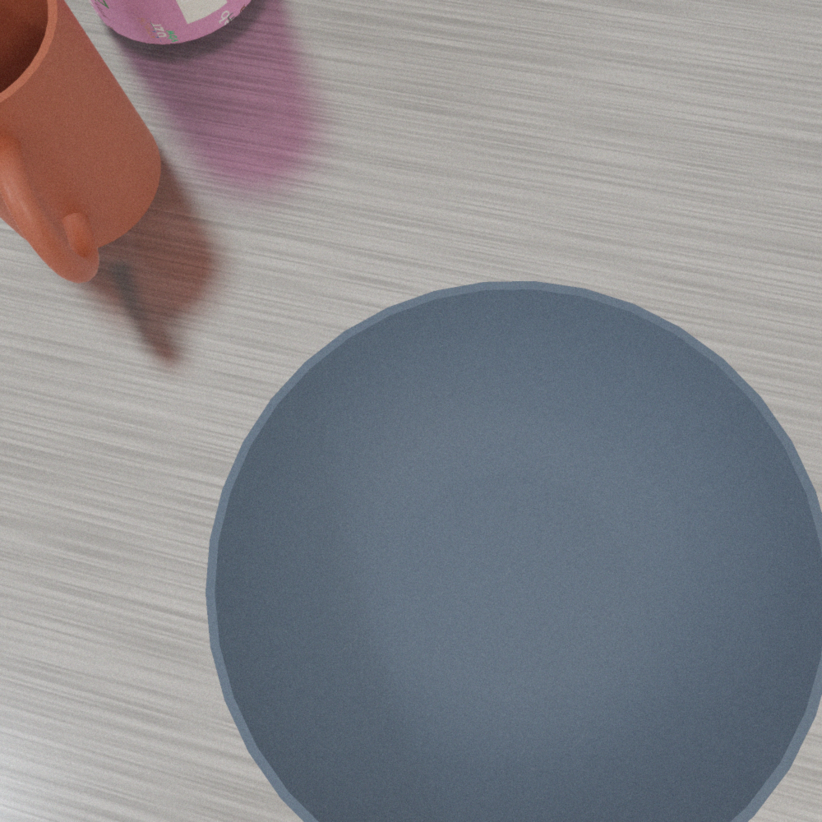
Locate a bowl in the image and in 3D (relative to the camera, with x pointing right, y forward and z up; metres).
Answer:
(518,571), at (0.038, 0.338, -0.057)

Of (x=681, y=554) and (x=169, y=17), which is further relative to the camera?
(x=169, y=17)

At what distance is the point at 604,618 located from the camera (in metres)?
0.331

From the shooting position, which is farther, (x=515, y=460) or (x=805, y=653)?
(x=515, y=460)

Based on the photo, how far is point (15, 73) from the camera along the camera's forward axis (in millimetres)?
380

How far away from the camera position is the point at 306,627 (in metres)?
0.326

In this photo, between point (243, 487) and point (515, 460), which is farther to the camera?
point (515, 460)

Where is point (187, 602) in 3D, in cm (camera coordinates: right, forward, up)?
(-8.2, 35.0, -7.0)

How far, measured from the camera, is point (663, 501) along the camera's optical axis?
333mm

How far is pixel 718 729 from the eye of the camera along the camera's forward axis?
11.72 inches

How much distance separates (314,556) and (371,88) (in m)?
0.199

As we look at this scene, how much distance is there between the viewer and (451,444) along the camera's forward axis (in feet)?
1.148

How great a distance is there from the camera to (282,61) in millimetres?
408

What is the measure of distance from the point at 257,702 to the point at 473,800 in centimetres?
7.6

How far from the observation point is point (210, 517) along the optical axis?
14.08 inches

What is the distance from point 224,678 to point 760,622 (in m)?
0.170

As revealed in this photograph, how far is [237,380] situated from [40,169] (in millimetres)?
103

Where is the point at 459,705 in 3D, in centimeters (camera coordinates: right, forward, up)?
(1.7, 32.7, -10.1)
